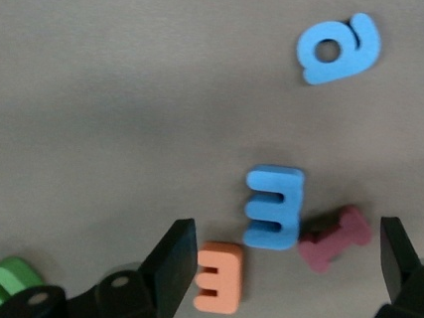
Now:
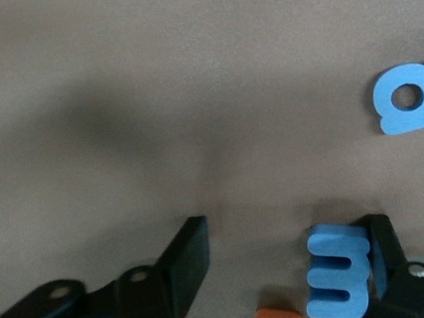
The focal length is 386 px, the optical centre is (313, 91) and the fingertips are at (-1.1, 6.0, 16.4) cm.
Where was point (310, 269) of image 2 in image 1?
[248, 201]
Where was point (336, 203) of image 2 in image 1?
[272, 145]
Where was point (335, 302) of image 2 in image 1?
[268, 232]
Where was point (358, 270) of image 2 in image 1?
[290, 205]
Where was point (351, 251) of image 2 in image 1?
[284, 188]
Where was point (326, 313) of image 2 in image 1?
[260, 242]
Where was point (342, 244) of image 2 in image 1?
[277, 182]
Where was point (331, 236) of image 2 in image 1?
[268, 174]
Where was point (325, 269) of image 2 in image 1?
[261, 203]
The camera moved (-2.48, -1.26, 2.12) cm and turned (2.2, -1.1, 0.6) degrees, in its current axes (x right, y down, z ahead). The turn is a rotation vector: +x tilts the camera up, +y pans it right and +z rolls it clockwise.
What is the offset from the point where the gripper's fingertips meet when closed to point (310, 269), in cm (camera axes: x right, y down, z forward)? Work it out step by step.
Match in image 1: (248, 201)
Lens distortion: small
Corrected for the turn = (248, 201) rotated by (-2.2, 1.1, -0.6) degrees = (256, 217)
Disparity in x = 256 - 310 = -54 px
Pixels from centre = 256 - 313 = -57 px
Depth = (focal length * move right - pixels from centre * move ahead) / disparity = (386 * (-2.48) - (-57) * 2.12) / (-54) = (-957.28 - (-120.84)) / (-54) = -836.44 / (-54) = 15.5 cm
Right of the camera = (x - centre x) * depth / focal length = (310 - 313) * 15.5 / 386 = -0.1 cm
Down from the camera = (y - centre y) * depth / focal length = (269 - 91) * 15.5 / 386 = 7.1 cm
Offset = (right, down, depth) - fingertips = (-0.1, 7.1, 15.5) - (-1.1, 6.0, 16.4) = (1.0, 1.1, -0.9) cm
If I closed now, would that point be between the fingertips? maybe
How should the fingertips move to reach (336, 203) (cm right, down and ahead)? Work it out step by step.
Match in image 1: (272, 145)
Lens distortion: small
Corrected for the turn = (272, 145) rotated by (-2.2, 1.1, -0.6) degrees = (280, 160)
Disparity in x = 280 - 336 = -56 px
Pixels from centre = 280 - 313 = -33 px
Depth = (focal length * move right - pixels from centre * move ahead) / disparity = (386 * (-2.48) - (-33) * 2.12) / (-56) = (-957.28 - (-69.96)) / (-56) = -887.32 / (-56) = 15.8 cm
Right of the camera = (x - centre x) * depth / focal length = (336 - 313) * 15.8 / 386 = 0.9 cm
Down from the camera = (y - centre y) * depth / focal length = (203 - 91) * 15.8 / 386 = 4.6 cm
Offset = (right, down, depth) - fingertips = (0.9, 4.6, 15.8) - (-1.1, 6.0, 16.4) = (2.0, -1.4, -0.6) cm
If I closed now, would that point be between the fingertips? maybe
